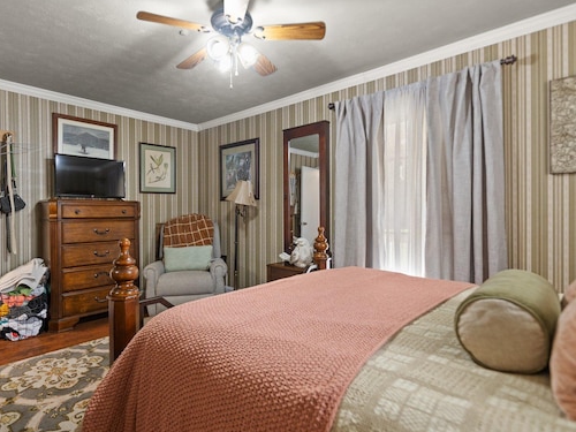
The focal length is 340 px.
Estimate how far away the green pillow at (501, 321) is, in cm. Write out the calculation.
Edge pixels: (454, 321), (558, 321)
Real span ≈ 25.0 cm
Span in the image = 558 − 454 = 104 px
Depth = focal length × real span ÷ span in the image = 340 × 25.0 ÷ 104 = 81.7 cm
